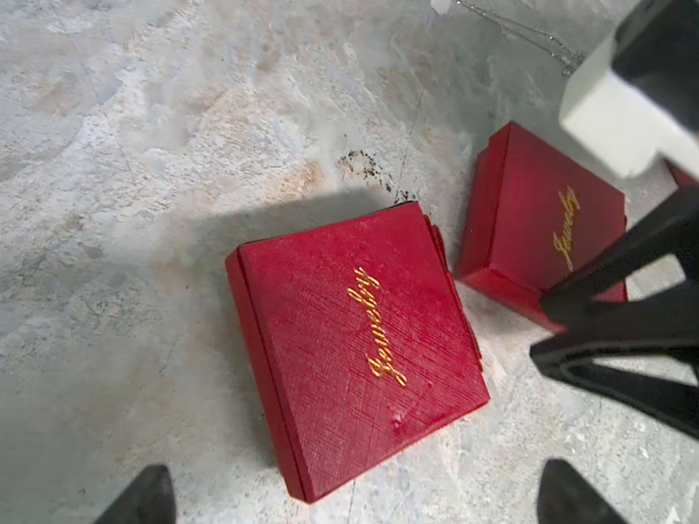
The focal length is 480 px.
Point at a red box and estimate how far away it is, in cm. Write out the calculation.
Location: (361, 347)
Endpoints: (255, 379), (466, 319)
Apparent size = √((466 - 255)² + (379 - 319)²) = 219 px
True size ≈ 8.9 cm
Depth = focal length · true size / apparent size = 480 · 8.9 / 219 = 19.5 cm
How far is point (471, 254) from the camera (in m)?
0.242
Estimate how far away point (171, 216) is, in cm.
20.3
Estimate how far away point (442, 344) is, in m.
0.196
